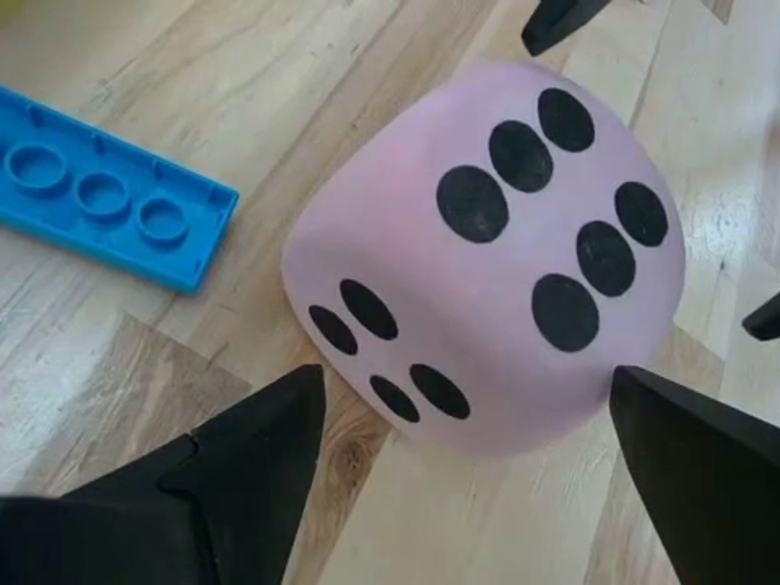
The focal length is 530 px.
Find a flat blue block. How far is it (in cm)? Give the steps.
Location: (60, 171)
Opposite edges: (26, 230), (74, 120)
Apparent span = sqrt((74 - 26)^2 + (230 - 120)^2) = 120 px
True span: about 3.3 cm
Depth = focal length * true span / apparent span = 530 * 3.3 / 120 = 14.6 cm
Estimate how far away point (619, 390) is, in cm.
10.3
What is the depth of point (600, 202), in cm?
12.0
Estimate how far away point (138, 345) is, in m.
0.145
